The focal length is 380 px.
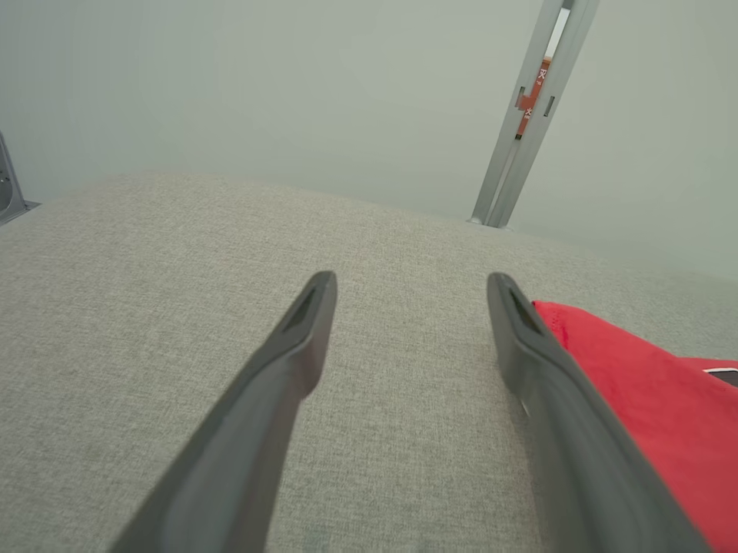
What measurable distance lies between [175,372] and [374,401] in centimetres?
11.4

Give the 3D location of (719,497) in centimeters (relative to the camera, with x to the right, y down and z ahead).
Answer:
(16.7, 10.7, 16.1)

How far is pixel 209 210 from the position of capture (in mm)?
370

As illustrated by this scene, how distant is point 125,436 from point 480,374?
0.659 feet

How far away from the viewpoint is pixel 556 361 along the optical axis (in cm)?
7.5

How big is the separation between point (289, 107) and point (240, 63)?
105 mm

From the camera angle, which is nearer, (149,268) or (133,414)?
(133,414)

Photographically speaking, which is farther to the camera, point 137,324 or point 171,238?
point 171,238

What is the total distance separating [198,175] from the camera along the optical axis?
0.446 meters

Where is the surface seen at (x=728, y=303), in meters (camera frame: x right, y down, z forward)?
(0.412, 0.032, 0.387)

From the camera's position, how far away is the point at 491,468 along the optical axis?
0.653 feet

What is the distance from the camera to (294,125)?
69.6 cm

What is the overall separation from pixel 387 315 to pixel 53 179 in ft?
2.939

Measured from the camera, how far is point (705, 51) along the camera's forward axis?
21.22 inches

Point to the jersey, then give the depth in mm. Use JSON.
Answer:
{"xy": [677, 423], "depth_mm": 192}

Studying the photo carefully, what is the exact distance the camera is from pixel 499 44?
58.3 centimetres

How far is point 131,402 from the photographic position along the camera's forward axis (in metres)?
0.204

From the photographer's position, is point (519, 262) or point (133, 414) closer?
point (133, 414)
